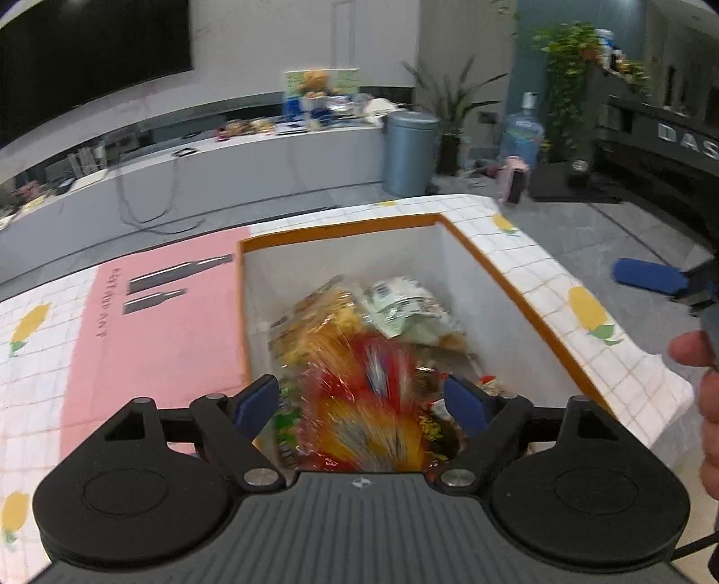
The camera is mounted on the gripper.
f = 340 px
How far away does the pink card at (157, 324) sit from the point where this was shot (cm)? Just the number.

34.4

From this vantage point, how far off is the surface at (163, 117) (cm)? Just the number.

121.5

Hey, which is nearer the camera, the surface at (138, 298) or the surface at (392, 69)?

surface at (138, 298)

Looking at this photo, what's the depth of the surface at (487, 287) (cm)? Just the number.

27.1

